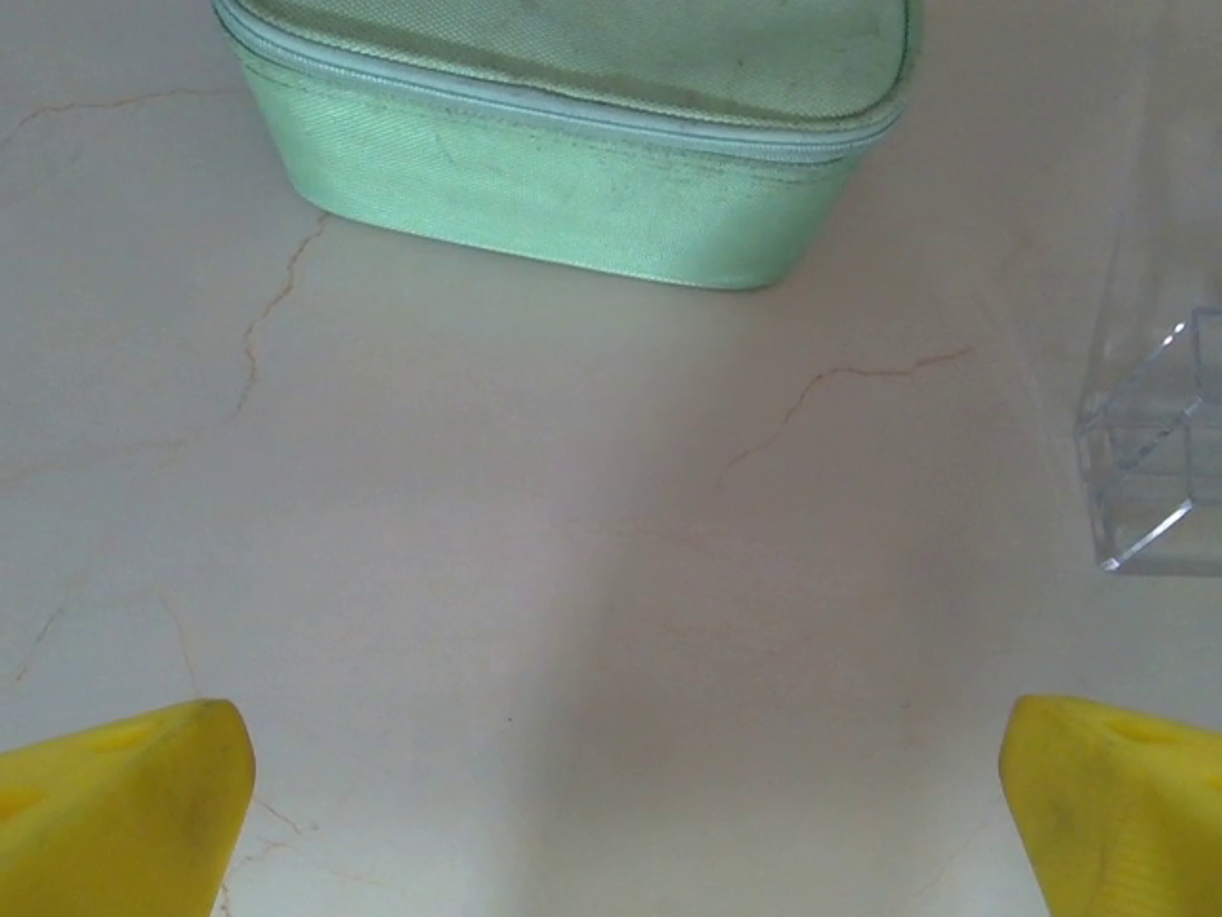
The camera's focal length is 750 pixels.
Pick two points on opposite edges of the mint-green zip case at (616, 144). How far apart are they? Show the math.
True span ~ 20.4 cm
Opposite edges: (275, 144), (871, 144)
Span in pixels = 871 - 275 = 596 px
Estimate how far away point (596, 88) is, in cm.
22.4
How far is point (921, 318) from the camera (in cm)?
31.6
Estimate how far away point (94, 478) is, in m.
0.262
